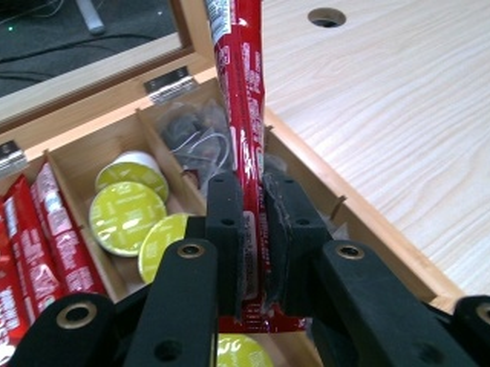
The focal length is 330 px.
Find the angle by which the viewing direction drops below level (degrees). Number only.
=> 56
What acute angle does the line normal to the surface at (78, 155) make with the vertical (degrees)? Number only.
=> 78
